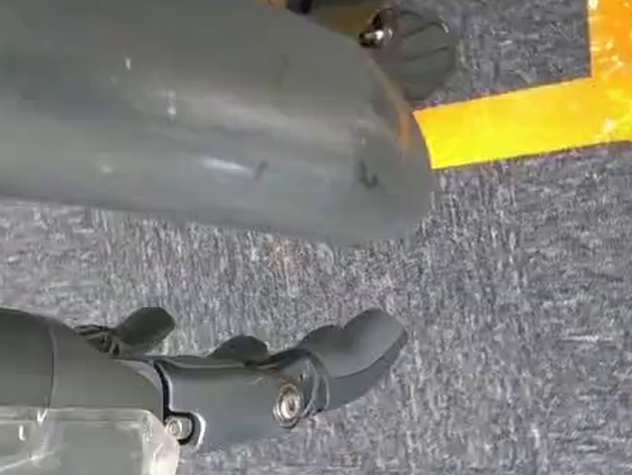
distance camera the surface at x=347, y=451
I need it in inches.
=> ~25.0 inches
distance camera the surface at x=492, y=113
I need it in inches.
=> ~22.6 inches
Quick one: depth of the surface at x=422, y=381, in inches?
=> ~24.0 inches
